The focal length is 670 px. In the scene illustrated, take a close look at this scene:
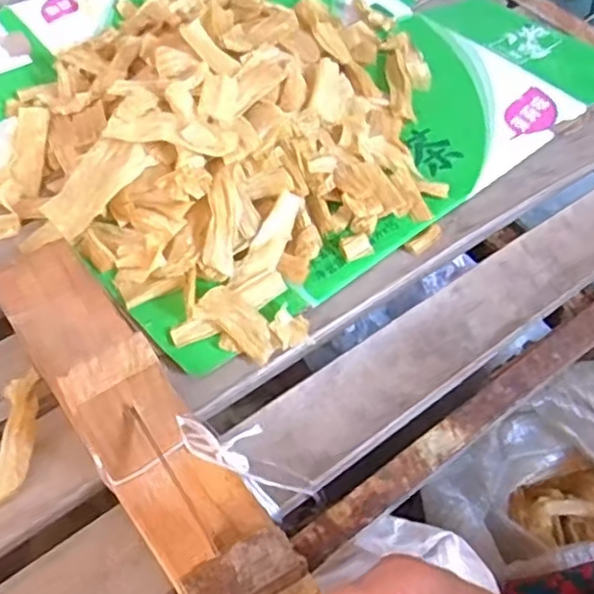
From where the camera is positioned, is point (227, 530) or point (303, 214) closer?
point (227, 530)

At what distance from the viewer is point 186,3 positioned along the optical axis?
0.614 m

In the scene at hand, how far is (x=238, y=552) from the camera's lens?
0.341 metres

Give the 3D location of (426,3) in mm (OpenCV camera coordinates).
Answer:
(134, -307, 699)

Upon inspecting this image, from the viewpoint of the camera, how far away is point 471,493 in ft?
1.954

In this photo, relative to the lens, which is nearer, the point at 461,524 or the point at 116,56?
the point at 116,56

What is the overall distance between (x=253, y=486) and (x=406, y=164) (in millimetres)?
283

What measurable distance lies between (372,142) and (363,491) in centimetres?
27.5

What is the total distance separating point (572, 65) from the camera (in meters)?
0.650

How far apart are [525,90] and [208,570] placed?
1.633 feet

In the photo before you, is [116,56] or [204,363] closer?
[204,363]

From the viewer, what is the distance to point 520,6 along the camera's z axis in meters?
0.717

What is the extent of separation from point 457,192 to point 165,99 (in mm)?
236

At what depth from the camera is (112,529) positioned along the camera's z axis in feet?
1.210

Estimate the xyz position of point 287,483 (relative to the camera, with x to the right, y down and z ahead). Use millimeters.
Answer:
(-6, 106, 388)

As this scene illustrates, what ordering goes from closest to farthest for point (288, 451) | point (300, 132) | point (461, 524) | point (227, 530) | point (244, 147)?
point (227, 530) → point (288, 451) → point (244, 147) → point (300, 132) → point (461, 524)

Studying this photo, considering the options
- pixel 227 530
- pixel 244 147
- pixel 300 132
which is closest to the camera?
pixel 227 530

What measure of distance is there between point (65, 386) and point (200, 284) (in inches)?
6.87

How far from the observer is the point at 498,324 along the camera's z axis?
1.570 feet

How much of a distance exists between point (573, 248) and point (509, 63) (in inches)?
8.29

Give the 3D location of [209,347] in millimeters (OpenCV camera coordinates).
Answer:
(-57, 32, 433)

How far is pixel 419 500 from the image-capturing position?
1.963 feet

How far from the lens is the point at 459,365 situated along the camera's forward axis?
45.5 cm
